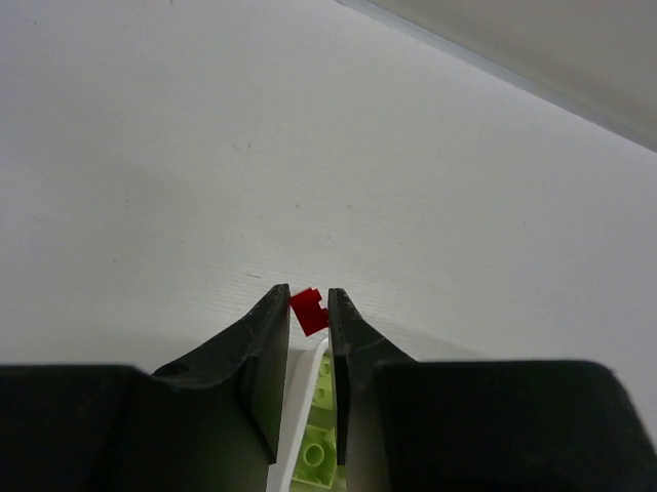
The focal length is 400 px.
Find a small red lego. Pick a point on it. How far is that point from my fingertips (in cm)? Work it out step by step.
Where the fingertips would meet: pixel (314, 295), depth ≈ 14.9 cm
Small red lego: pixel (304, 302), depth ≈ 13.9 cm
Forward = object depth − fingertip depth = 13.9 − 14.9 = -1.0 cm
Right of the fingertips ≈ -0.3 cm
Down from the fingertips ≈ 0.2 cm
Straight-line distance = √(forward² + right² + down²) = √((-1.0)² + (-0.3)² + 0.2²) = 1.1 cm
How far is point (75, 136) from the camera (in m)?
0.26
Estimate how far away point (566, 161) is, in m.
0.45
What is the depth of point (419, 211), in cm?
35.0
